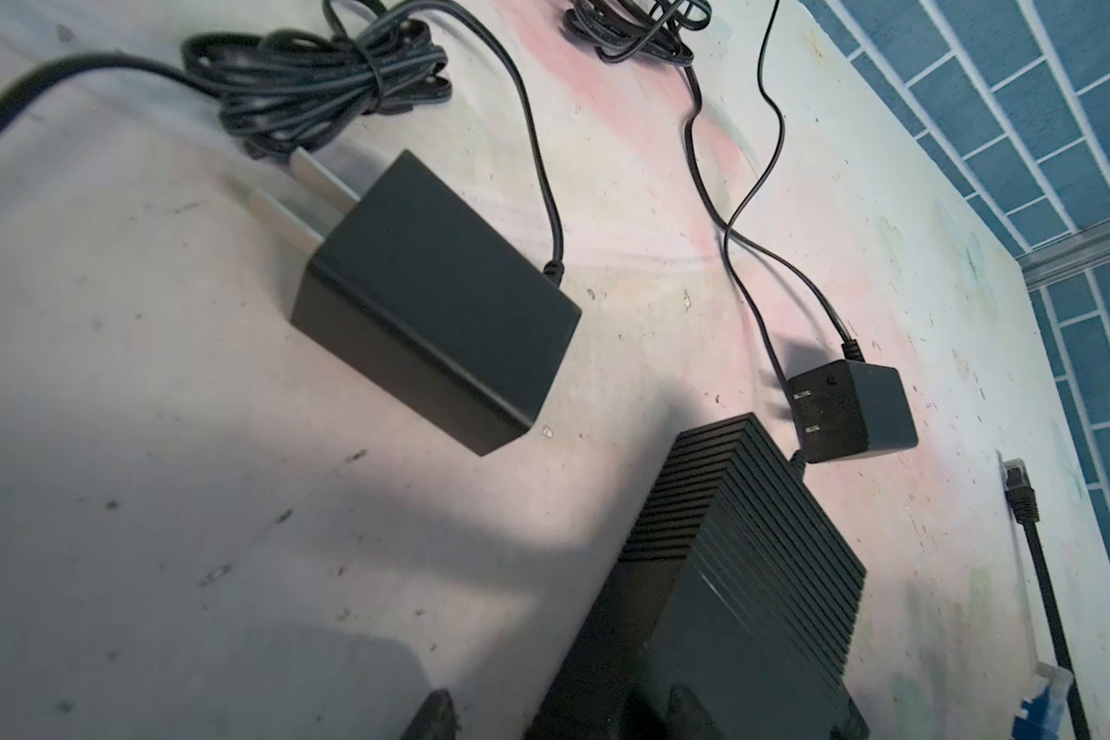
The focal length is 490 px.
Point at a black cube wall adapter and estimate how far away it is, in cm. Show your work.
Pixel: (423, 298)
Edges: (345, 361), (478, 215)
Apparent size = √((478 − 345)² + (361 − 215)²) = 197 px
Real size ≈ 3.9 cm
Distance from the camera = focal length × real size / apparent size = 490 × 3.9 / 197 = 9.7 cm
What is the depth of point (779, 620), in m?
0.130
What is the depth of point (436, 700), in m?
0.090
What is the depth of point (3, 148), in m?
0.082
